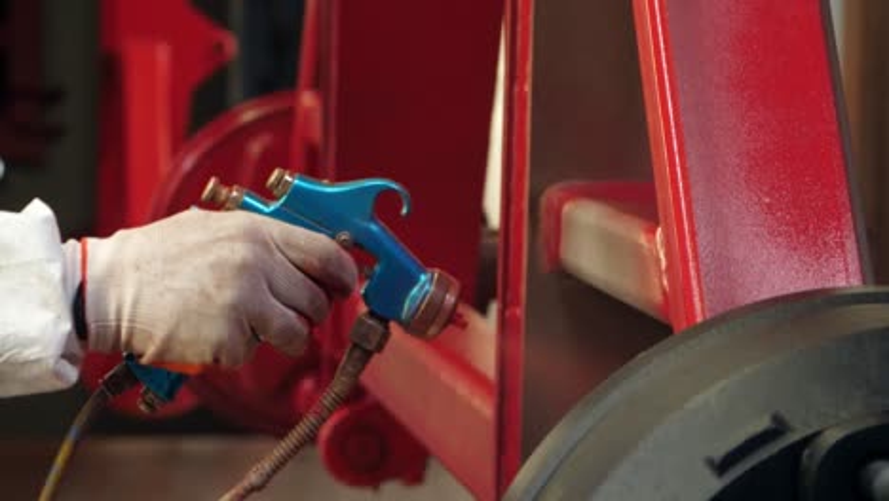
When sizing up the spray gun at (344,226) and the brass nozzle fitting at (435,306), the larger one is the spray gun.
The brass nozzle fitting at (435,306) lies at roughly 5.2 feet from the camera.
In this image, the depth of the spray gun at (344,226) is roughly 5.1 feet.
